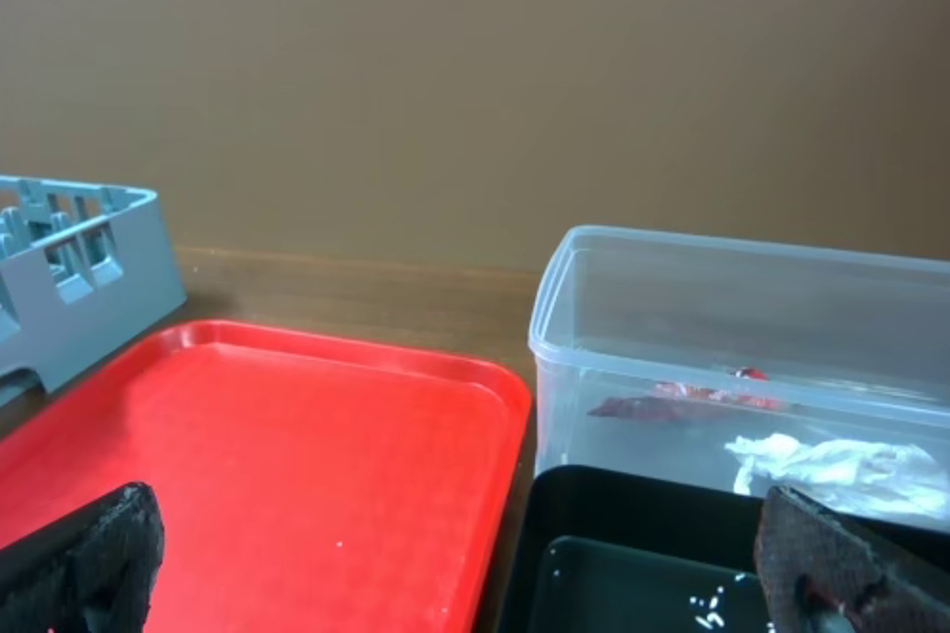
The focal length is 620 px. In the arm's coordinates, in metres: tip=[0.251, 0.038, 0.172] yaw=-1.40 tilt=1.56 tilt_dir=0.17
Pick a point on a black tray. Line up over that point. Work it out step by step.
Black tray: at (637, 540)
Where the gripper would land: below the image
Offset right in the image ≈ 0.091 m
Offset up in the image ≈ 0.153 m
Image right, in the arm's axes = (cos(yaw), sin(yaw)) = (cos(-1.40), sin(-1.40)) = (0.170, -0.985)
Image up, in the arm's axes = (-sin(yaw), cos(yaw)) = (0.985, 0.170)
Move = offset right * image right + offset up * image up = 0.091 * (0.170, -0.985) + 0.153 * (0.985, 0.170) = (0.166, -0.064) m
Goal = tip + move = (0.251, 0.038) + (0.166, -0.064) = (0.417, -0.026) m
Length of the move = sqrt(0.166^2 + (-0.064)^2) = 0.178 m
Lined up before moving (within 0.02 m)? 0.178 >= 0.02, so no
